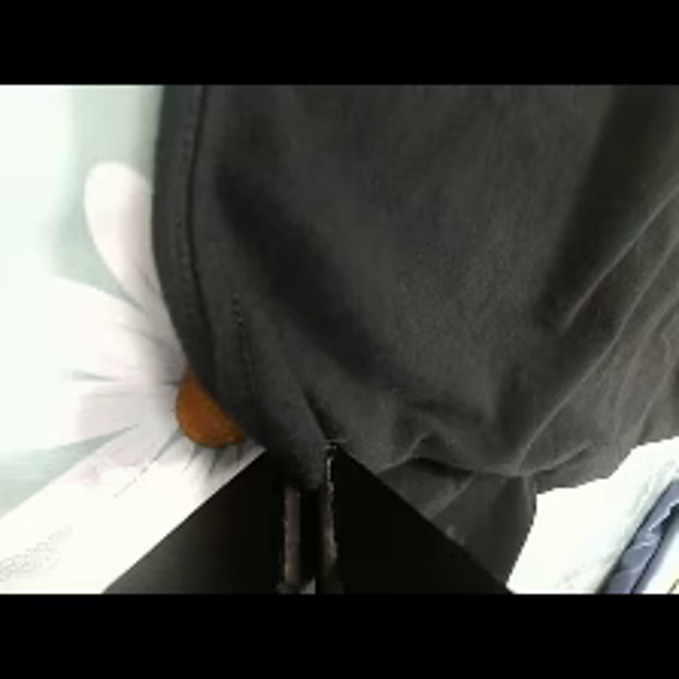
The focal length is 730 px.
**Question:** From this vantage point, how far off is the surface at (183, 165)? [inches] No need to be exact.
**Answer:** 5 in

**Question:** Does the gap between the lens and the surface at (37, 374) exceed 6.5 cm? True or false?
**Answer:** true

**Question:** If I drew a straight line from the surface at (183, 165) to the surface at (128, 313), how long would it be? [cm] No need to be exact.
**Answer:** 3 cm

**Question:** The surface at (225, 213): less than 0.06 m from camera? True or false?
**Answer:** false

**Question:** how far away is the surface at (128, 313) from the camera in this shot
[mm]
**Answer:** 125 mm

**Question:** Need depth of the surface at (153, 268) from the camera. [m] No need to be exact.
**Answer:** 0.12 m

